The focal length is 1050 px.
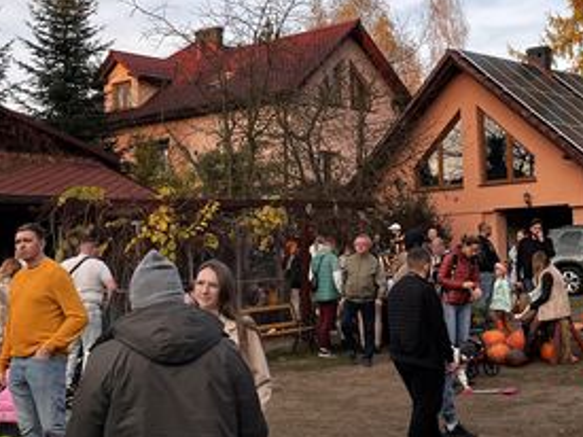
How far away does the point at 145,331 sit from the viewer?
3565mm

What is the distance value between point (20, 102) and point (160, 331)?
32.0 meters

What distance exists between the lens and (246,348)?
19.9ft

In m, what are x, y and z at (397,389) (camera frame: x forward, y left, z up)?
(13.15, -1.32, -2.12)

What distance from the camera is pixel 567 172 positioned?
103 feet

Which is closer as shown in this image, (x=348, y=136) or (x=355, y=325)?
(x=355, y=325)

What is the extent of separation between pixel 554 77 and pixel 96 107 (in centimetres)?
1544

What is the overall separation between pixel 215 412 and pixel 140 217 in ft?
46.7

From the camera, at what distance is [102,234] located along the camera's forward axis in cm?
1748

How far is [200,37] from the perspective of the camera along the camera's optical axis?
26.8 meters

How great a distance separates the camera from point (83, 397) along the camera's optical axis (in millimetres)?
3572

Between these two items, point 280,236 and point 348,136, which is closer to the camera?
point 280,236

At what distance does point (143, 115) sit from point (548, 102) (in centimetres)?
1725

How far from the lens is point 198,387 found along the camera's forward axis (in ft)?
11.7

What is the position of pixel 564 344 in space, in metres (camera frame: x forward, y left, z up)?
(15.25, -3.95, -1.82)

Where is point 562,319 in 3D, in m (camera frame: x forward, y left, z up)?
(14.94, -3.85, -1.42)

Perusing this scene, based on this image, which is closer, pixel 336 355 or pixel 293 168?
pixel 336 355

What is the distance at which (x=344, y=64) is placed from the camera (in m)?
38.6

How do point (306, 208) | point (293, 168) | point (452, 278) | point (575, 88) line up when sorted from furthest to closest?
point (575, 88) → point (293, 168) → point (306, 208) → point (452, 278)

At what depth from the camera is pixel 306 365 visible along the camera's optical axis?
52.1 ft

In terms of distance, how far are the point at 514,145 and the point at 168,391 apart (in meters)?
30.6

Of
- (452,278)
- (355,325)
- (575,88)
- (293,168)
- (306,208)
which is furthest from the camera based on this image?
(575,88)

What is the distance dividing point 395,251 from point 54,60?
1774 centimetres
